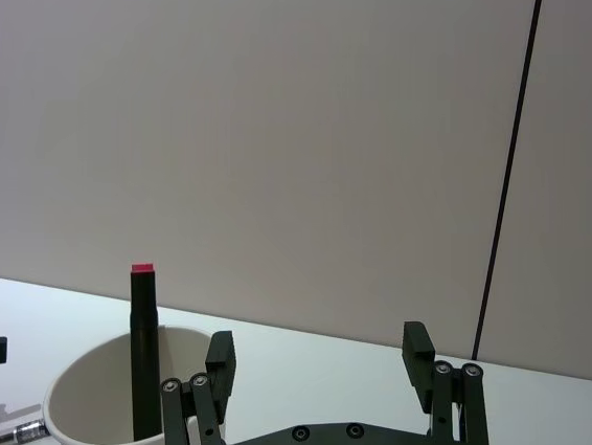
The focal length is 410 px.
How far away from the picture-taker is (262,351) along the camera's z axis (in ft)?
1.372

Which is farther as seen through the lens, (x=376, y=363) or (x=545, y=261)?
(x=376, y=363)

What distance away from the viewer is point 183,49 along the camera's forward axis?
0.374 meters

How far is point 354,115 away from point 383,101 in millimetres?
27

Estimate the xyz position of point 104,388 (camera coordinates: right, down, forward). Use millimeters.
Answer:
(-112, 98, 245)

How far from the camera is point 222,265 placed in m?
0.447

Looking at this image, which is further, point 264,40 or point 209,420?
point 264,40

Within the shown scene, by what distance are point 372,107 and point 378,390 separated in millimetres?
248

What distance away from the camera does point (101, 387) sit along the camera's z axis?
0.803 ft

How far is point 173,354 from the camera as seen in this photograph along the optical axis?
0.262m

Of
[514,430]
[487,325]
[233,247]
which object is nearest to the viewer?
[514,430]

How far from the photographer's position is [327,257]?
40.4 cm

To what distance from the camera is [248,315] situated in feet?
1.508

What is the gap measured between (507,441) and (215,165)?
1.134 ft

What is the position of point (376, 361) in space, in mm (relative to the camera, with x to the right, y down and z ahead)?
(78, 135, 399)

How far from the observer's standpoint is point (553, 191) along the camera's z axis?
0.319 meters

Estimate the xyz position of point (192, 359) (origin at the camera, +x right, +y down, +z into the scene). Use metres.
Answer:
(-0.064, 0.085, 0.259)

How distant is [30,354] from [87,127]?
9.38 inches

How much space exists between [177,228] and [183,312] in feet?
0.339

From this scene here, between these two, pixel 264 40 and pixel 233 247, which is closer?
pixel 264 40

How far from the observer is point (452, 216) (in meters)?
0.352

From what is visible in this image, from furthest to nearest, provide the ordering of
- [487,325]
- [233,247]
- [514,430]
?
[233,247]
[487,325]
[514,430]

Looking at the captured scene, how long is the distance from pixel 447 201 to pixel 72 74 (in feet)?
1.266
